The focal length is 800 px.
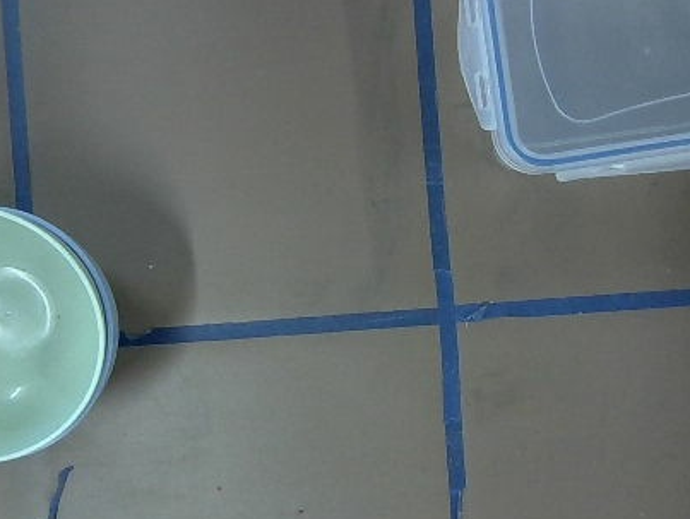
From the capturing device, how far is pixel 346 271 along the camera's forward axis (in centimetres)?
47.0

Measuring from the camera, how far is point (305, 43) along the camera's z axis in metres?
0.471

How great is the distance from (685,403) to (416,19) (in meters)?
0.272

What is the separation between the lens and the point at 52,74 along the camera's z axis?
1.583 ft

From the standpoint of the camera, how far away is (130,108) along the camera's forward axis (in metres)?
0.479

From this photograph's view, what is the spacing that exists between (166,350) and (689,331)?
307 mm

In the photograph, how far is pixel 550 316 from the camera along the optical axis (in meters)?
0.460

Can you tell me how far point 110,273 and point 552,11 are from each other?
290mm

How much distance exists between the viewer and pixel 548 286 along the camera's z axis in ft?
1.511

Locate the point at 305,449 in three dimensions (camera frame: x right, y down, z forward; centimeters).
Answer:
(-2.3, 11.3, 47.3)

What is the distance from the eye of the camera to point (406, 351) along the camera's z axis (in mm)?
468

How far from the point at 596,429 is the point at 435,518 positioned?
0.108m

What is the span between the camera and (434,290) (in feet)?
1.529

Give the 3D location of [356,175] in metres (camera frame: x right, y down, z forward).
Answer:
(0.007, -0.049, 0.469)

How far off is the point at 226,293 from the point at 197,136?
0.312ft

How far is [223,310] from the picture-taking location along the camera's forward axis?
477mm

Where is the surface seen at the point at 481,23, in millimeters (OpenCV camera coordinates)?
(67, -115, 388)

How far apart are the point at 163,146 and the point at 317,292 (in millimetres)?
126
